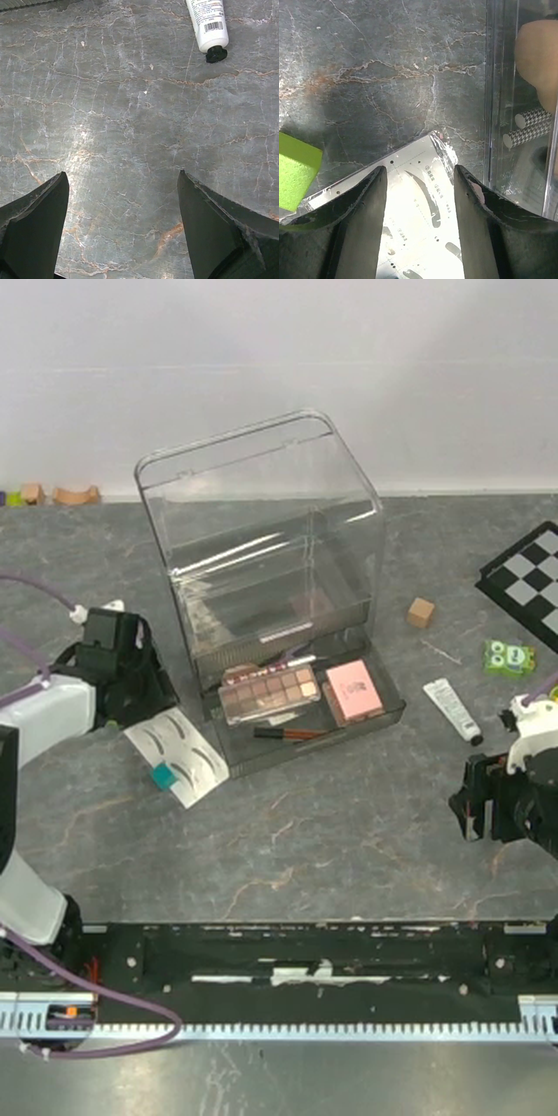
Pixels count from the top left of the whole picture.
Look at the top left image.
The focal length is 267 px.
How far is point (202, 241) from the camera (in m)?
0.104
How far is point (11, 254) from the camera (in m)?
0.075
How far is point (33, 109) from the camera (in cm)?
26.8
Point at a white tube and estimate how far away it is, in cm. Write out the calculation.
Location: (207, 18)
Edge pixels: (195, 32), (226, 27)
Size in the image = √((226 - 195)² + (32 - 27)²) = 31 px
Actual size ≈ 2.5 cm
Depth = focal length · actual size / size in the image = 267 · 2.5 / 31 = 21.5 cm
